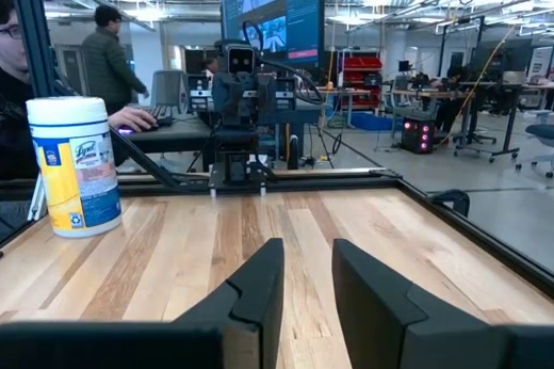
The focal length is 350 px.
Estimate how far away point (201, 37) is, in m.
4.828
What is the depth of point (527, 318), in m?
0.371
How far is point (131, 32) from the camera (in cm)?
472.0
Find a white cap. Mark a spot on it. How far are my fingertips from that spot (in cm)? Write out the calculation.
Where the fingertips would meet: pixel (308, 252), depth: about 10.9 cm
White cap: pixel (75, 110), depth: about 50.0 cm
Forward = object depth - fingertip depth = 50.0 - 10.9 = 39.1 cm
Right of the fingertips: about -30.1 cm
Down from the fingertips: about -14.0 cm
Straight-line distance = sqrt(forward^2 + right^2 + down^2) = sqrt(39.1^2 + (-30.1)^2 + (-14.0)^2) = 51.3 cm
